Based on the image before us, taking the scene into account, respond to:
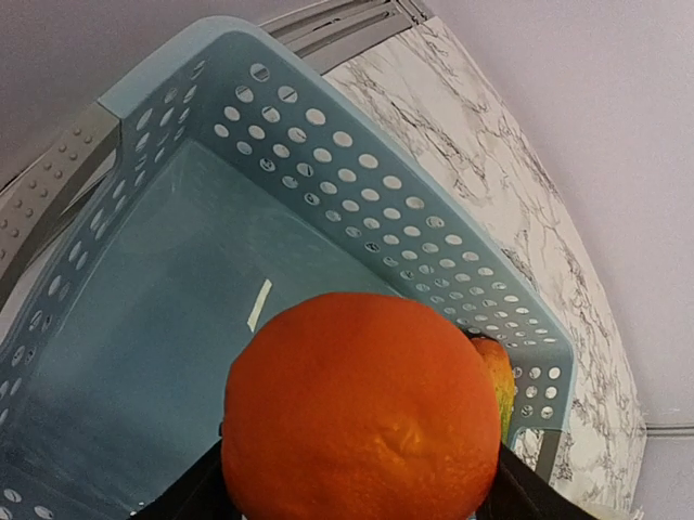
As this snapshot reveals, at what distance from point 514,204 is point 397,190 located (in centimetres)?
26.5

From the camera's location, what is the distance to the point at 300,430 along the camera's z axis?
0.061 meters

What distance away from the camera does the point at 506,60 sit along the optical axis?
0.392 meters

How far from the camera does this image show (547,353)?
23.2 cm

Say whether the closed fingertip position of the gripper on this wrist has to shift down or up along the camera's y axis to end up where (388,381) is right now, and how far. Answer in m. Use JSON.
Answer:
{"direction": "up", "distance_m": 0.032}

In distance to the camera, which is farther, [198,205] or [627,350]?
[627,350]

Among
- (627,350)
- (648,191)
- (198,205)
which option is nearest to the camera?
(198,205)

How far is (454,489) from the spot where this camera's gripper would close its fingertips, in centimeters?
3.8

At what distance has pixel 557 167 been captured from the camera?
45.9 cm

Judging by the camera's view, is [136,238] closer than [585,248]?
Yes

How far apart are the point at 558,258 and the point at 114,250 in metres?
0.467

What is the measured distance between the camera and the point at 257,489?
0.196 ft

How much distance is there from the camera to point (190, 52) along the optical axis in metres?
0.099

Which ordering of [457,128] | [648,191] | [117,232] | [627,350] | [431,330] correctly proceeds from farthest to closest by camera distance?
[627,350]
[648,191]
[457,128]
[117,232]
[431,330]

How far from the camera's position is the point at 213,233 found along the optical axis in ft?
0.574

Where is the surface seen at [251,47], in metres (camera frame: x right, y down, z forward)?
(-0.038, -0.081, 0.114)

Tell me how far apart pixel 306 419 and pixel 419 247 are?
140 mm

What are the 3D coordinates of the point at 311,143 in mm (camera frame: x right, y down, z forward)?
(-18, -54, 152)

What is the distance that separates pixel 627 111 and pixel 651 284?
315 millimetres

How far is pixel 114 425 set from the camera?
128 millimetres

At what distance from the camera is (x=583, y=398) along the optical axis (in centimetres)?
41.9

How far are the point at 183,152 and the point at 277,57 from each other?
81mm

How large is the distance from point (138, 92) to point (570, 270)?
20.12 inches

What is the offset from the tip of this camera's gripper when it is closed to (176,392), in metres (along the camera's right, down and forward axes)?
(-0.083, 0.005, 0.055)

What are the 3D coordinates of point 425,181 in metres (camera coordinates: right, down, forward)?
(0.030, -0.036, 0.150)

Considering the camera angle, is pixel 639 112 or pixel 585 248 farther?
pixel 585 248

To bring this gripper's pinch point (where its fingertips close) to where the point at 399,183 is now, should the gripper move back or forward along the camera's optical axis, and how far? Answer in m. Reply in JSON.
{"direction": "forward", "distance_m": 0.062}
